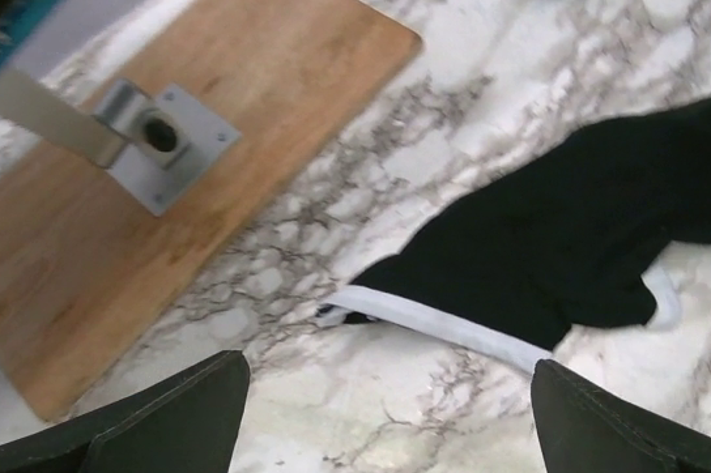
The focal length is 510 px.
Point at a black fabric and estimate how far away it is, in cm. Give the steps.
Position in the image: (543, 251)
Opposite edges: (558, 146), (653, 311)
Apparent span = √((653 - 558)² + (311 - 146)²) = 190 px
True span ≈ 14.5 cm
Depth = focal length × true span / apparent span = 510 × 14.5 / 190 = 38.9 cm
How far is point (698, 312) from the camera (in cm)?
34.9
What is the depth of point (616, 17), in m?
0.436
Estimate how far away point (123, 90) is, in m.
0.381
